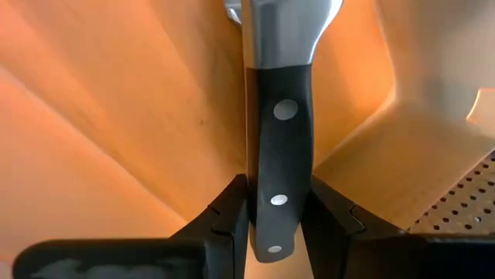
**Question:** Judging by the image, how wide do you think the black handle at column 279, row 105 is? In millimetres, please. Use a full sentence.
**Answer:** Side to side, the width of the black handle at column 279, row 105 is about 19 millimetres.

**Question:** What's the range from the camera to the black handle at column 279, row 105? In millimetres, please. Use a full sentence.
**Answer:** The black handle at column 279, row 105 appears at a camera distance of 65 millimetres.

